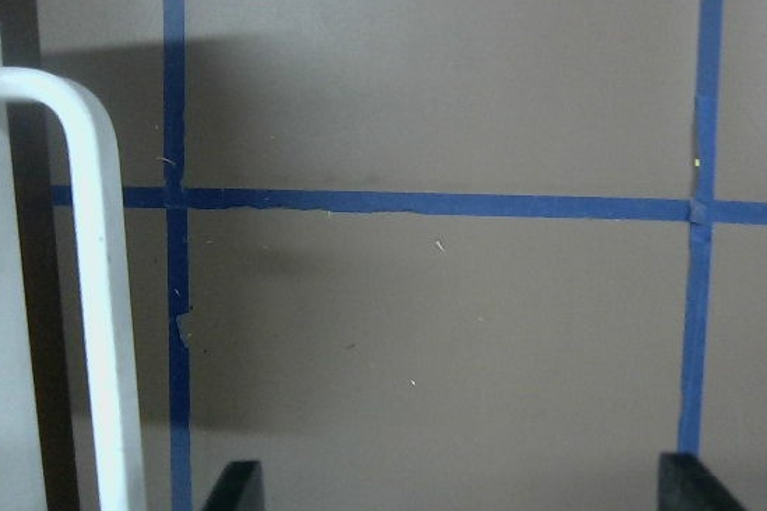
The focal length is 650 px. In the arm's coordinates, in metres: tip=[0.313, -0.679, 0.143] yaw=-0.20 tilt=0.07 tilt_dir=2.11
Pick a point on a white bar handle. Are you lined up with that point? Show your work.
White bar handle: at (84, 117)
Where the gripper would land: (450, 347)
Gap right in the picture: about -0.093 m
Gap up in the picture: about 0.089 m
Picture right, in the arm's axes = (cos(yaw), sin(yaw)) = (cos(-0.20), sin(-0.20)) = (0.980, -0.199)
Picture up, in the arm's axes = (-sin(yaw), cos(yaw)) = (0.199, 0.980)
Move = gap right * picture right + gap up * picture up = -0.093 * (0.980, -0.199) + 0.089 * (0.199, 0.980) = (-0.073, 0.106) m
Goal = tip + move = (0.313, -0.679) + (-0.073, 0.106) = (0.240, -0.573) m
Length of the move = sqrt((-0.073)^2 + 0.106^2) = 0.129 m
Lined up (within 0.02 m)? 0.129 >= 0.02, so no
